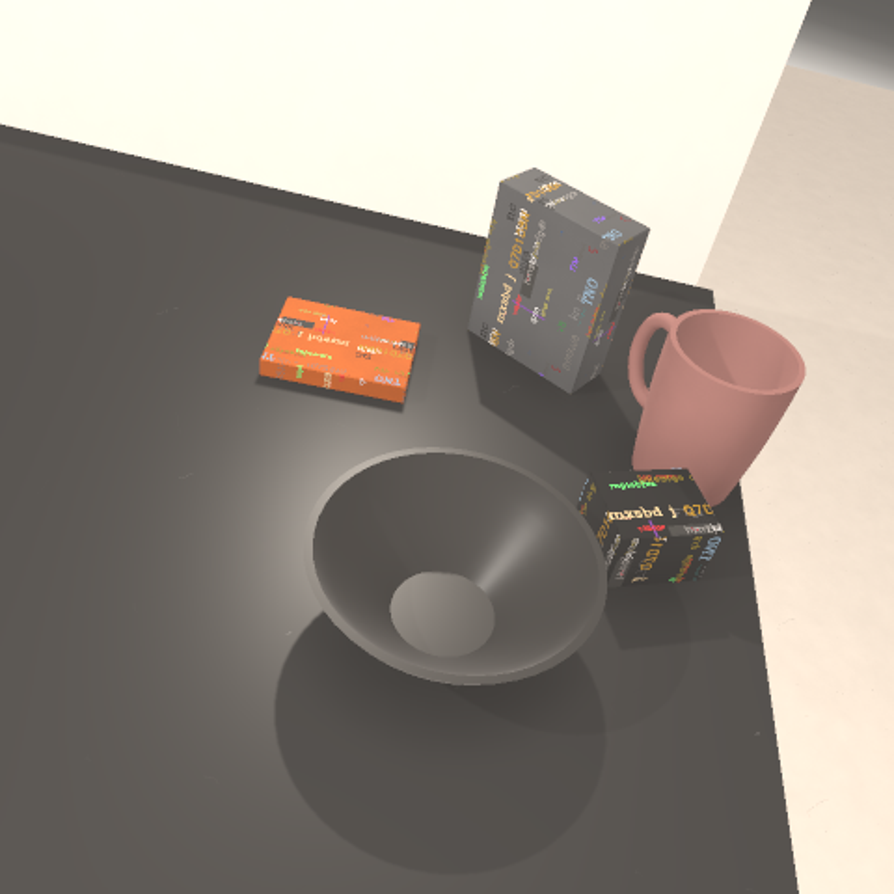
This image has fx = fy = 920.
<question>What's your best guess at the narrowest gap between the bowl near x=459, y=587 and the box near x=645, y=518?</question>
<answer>Approximately 0.9 inches</answer>
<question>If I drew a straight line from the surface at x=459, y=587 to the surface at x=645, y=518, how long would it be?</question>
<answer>Approximately 4.3 inches</answer>
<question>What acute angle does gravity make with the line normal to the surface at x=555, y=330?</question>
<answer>Approximately 90°</answer>
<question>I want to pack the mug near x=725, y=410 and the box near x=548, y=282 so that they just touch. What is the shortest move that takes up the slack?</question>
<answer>Approximately 0.9 inches</answer>
